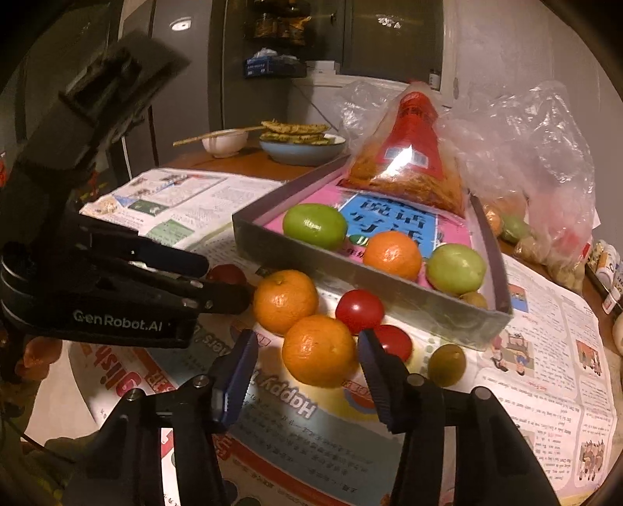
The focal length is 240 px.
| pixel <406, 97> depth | 290 millimetres. |
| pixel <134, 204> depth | 299 millimetres. |
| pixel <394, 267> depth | 148 millimetres. |
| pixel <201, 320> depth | 153 millimetres. |
